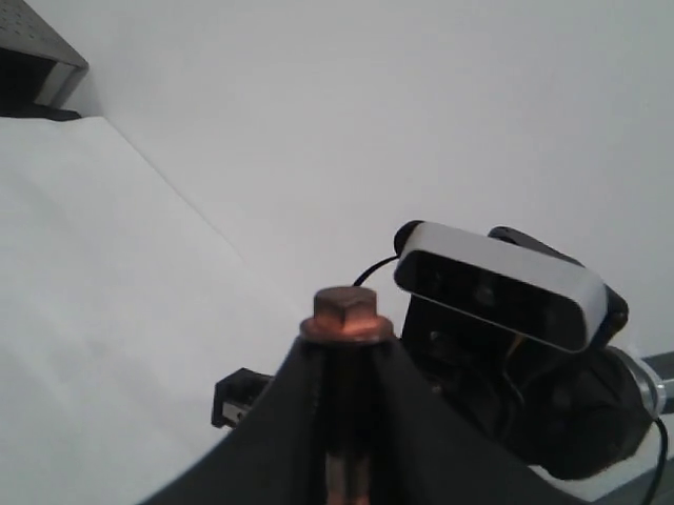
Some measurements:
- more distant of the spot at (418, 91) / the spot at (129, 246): the spot at (418, 91)
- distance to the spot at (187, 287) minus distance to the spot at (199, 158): -16cm
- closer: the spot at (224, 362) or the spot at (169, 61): the spot at (224, 362)
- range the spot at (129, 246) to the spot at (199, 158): 23cm
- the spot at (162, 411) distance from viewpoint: 44cm
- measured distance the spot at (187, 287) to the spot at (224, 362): 11cm
